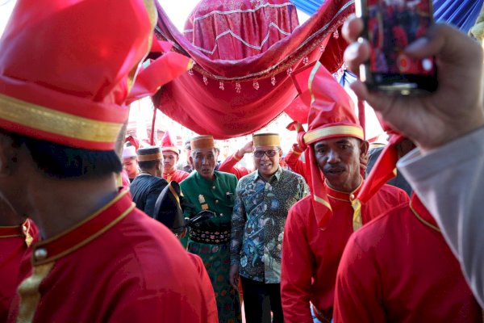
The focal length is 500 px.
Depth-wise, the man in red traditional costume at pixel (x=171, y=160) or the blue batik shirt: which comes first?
blue batik shirt

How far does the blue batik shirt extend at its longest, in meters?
0.63

